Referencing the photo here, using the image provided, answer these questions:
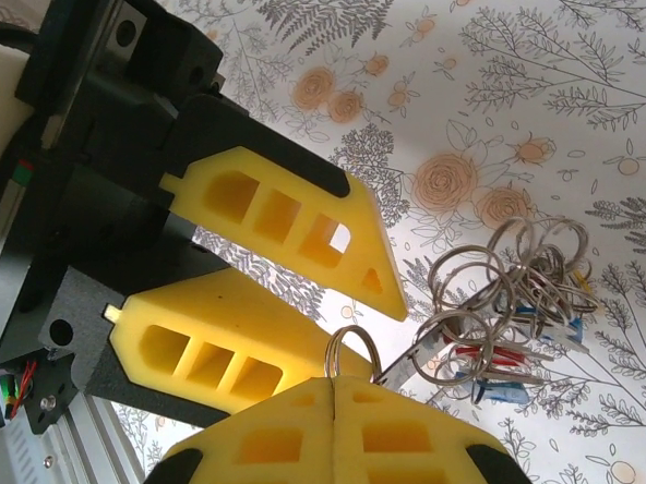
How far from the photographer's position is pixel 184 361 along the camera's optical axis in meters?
0.102

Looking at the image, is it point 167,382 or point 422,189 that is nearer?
point 167,382

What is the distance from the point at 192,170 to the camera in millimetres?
93

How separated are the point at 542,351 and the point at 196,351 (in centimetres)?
18.8

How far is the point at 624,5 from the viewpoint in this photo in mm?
243

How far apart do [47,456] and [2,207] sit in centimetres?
39.9

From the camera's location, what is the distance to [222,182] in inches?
3.81

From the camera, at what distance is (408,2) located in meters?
0.326

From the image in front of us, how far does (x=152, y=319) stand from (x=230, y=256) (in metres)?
0.251

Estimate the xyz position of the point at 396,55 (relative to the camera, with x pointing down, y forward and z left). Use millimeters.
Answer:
(-142, 318, -56)

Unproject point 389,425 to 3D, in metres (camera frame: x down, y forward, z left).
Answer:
(0.030, 0.071, -0.011)

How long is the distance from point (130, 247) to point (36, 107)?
0.143 ft

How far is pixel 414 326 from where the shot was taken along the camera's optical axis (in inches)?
10.08

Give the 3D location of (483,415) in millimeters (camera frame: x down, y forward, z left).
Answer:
(91, 223, -85)

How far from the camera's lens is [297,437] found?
0.231 feet

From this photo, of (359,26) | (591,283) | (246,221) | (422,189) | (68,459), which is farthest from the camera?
(68,459)

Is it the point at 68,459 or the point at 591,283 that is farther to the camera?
the point at 68,459

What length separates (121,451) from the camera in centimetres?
35.0

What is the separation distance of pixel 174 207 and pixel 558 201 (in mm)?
214

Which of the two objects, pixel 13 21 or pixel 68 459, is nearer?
pixel 68 459

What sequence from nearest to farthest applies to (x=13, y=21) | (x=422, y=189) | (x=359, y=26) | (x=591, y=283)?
(x=591, y=283) → (x=422, y=189) → (x=359, y=26) → (x=13, y=21)

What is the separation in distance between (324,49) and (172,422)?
0.326 meters

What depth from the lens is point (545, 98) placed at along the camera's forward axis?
0.252m
